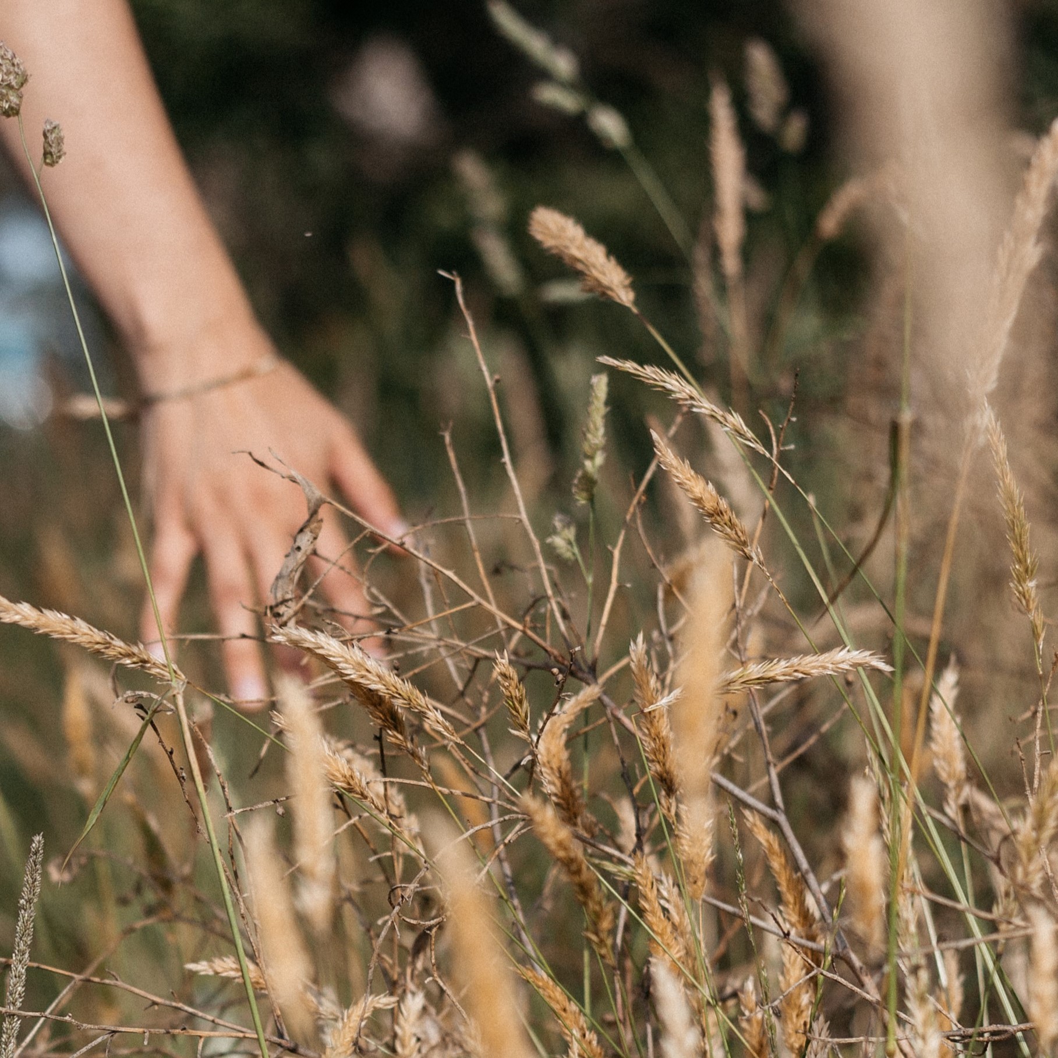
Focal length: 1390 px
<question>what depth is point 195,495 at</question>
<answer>23.5 inches</answer>
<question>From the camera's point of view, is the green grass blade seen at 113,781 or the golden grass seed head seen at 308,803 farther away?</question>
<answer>The green grass blade</answer>
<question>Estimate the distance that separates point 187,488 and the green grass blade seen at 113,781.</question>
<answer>8.4 inches</answer>
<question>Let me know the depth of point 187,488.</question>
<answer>23.7 inches</answer>
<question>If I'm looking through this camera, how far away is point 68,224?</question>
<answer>23.7 inches</answer>
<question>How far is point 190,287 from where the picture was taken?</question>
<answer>24.2 inches</answer>
